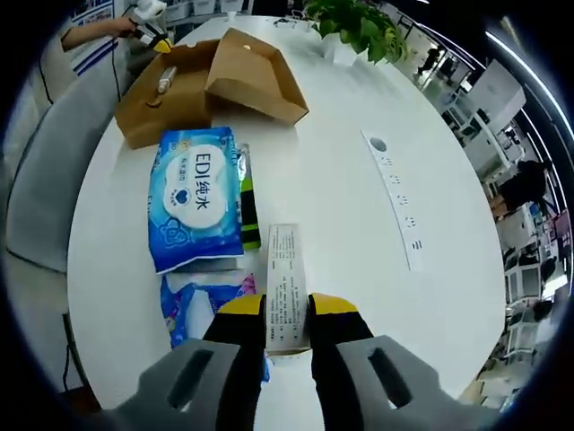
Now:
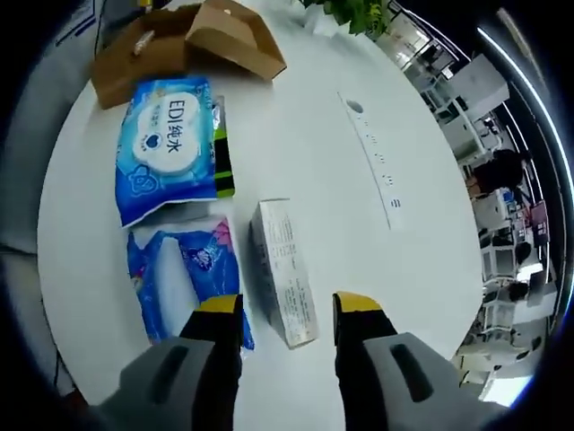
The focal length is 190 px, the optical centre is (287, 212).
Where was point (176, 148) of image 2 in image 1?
[204, 205]
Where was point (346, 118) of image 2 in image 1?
[369, 159]
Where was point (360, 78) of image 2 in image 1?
[382, 110]
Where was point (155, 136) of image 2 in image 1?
[184, 192]
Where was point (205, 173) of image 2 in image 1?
[233, 230]
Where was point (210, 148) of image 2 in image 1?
[236, 207]
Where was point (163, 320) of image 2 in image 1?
hidden
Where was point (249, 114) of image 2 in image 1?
[274, 163]
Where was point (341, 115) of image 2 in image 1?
[364, 155]
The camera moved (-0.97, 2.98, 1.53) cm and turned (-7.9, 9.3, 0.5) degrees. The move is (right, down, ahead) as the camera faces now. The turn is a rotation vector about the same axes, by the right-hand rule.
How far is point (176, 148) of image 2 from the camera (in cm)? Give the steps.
Match in image 1: (204, 205)
Lens distortion: too large to triangulate
Estimated depth ≈ 15.0 cm
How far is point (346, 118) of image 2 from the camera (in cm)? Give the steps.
Match in image 1: (369, 159)
Lens distortion: too large to triangulate
Estimated depth ≈ 30.4 cm
